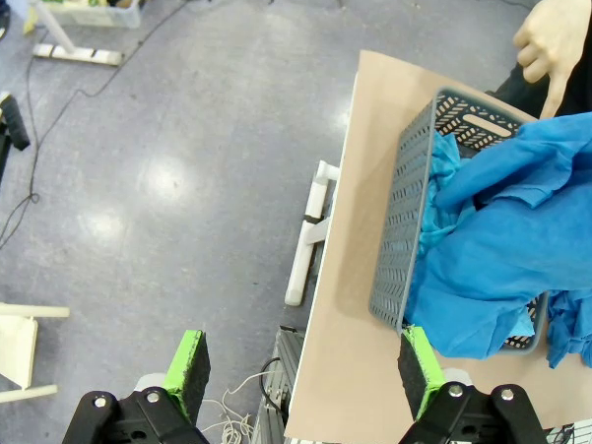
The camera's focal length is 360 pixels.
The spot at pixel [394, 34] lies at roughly 1.48 m from the camera.
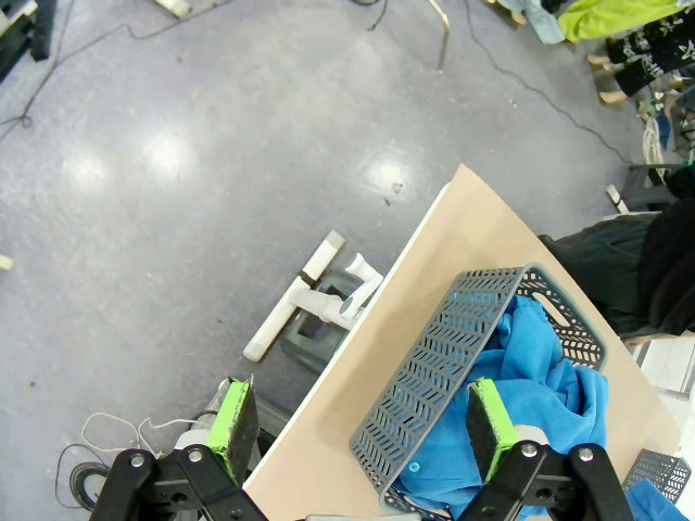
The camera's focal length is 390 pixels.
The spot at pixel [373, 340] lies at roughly 0.46 m from the camera.
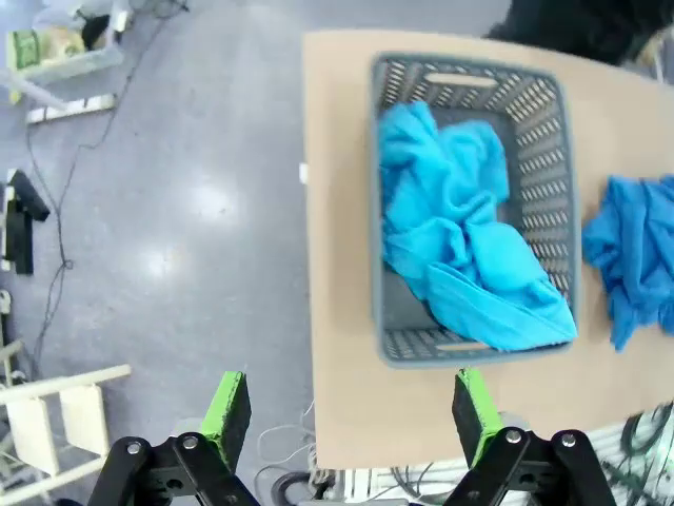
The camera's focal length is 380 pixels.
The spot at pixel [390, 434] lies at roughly 0.47 m from the camera.
